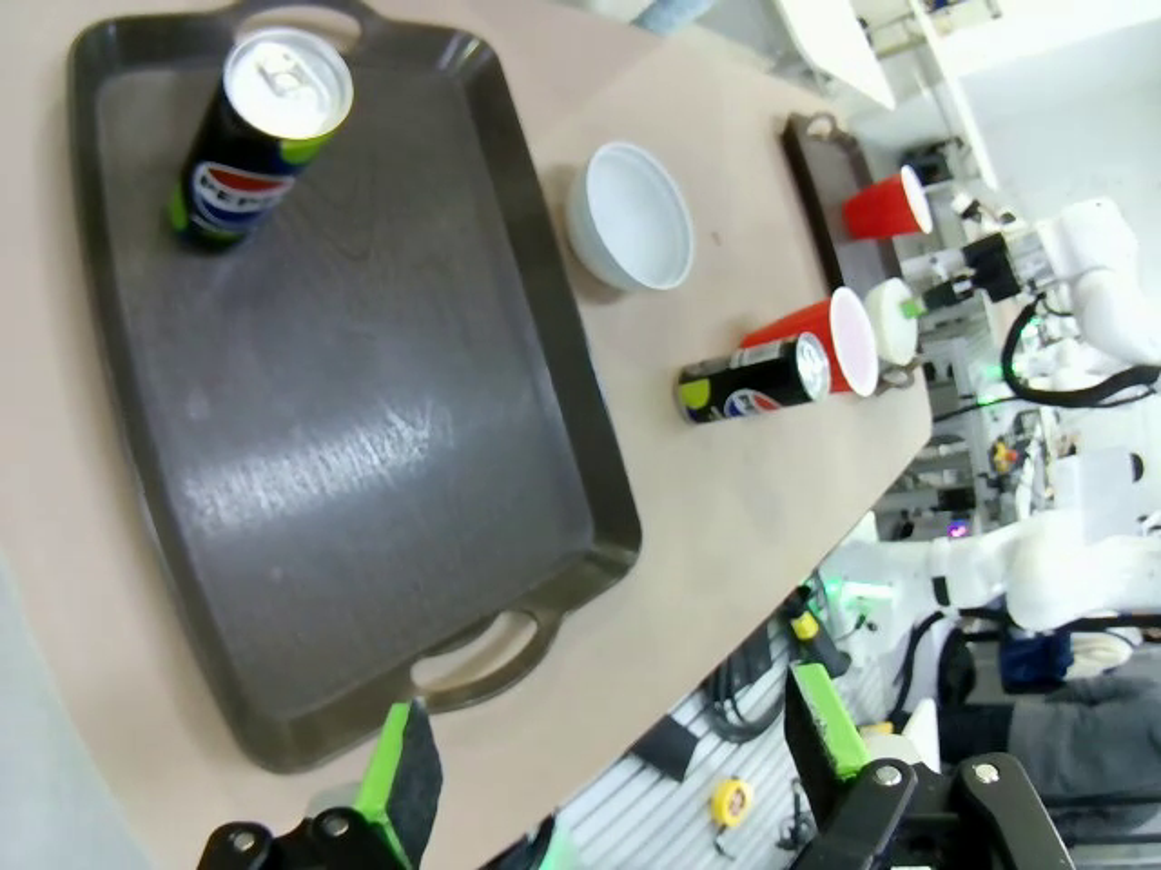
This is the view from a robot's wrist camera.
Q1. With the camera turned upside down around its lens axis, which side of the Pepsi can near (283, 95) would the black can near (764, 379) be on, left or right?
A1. left

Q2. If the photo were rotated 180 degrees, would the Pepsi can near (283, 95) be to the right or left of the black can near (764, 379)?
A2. right

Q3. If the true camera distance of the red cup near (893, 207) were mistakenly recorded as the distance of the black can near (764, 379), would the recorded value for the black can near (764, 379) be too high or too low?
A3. too high

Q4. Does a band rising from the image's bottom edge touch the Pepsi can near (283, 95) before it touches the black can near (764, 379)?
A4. no

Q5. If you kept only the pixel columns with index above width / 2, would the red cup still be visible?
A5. yes

